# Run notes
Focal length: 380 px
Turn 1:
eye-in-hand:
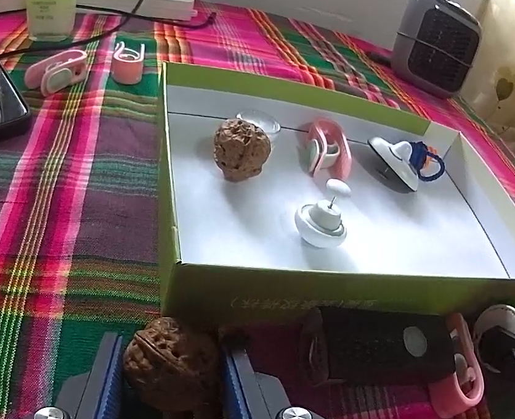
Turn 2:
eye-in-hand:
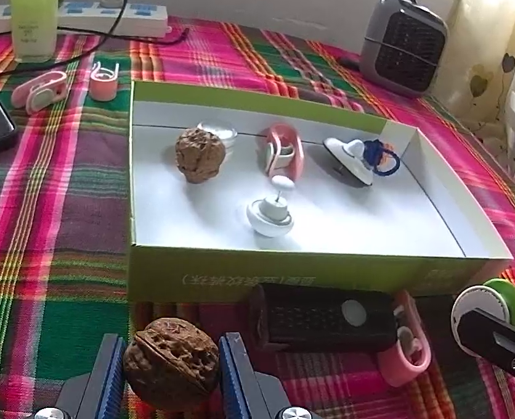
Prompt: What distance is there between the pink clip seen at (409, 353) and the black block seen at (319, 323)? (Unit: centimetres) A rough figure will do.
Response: 5

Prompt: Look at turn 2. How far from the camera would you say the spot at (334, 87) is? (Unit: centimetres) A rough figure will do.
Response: 42

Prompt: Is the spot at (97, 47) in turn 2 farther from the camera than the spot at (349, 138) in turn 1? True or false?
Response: true

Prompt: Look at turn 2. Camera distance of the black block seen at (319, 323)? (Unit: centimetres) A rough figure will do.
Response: 15

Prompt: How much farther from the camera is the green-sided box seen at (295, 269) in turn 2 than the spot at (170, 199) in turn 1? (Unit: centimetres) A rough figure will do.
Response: 3

